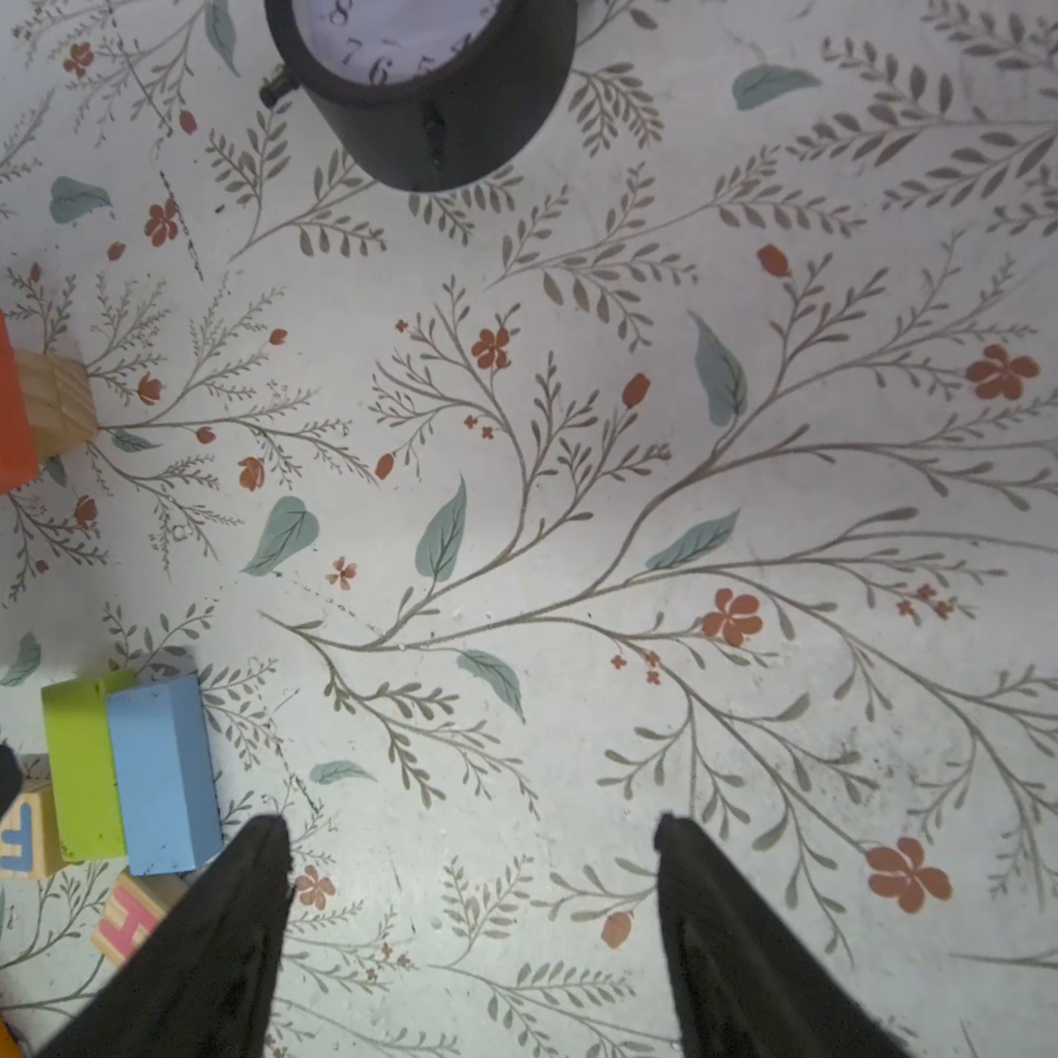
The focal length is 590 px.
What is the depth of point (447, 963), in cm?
19.3
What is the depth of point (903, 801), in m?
0.159
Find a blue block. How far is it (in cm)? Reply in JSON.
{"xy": [164, 769], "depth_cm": 20.7}
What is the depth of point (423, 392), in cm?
19.9
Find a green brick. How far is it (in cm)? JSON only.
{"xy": [76, 703], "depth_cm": 21.9}
